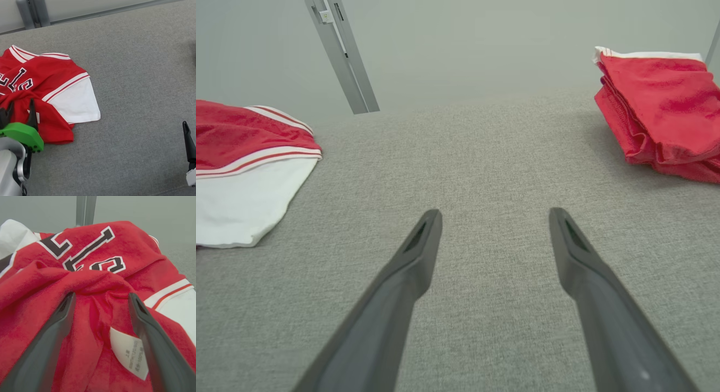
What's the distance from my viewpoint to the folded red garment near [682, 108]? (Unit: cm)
23.1 cm

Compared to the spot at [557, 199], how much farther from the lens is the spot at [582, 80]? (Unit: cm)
52.5 cm

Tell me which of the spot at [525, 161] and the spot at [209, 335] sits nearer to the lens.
The spot at [209, 335]

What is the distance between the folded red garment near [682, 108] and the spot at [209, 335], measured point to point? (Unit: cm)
41.1 cm

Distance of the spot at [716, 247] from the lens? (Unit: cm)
16.1 cm

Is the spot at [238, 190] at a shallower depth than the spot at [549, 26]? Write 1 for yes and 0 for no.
1

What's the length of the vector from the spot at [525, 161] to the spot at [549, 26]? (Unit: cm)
58.1 cm

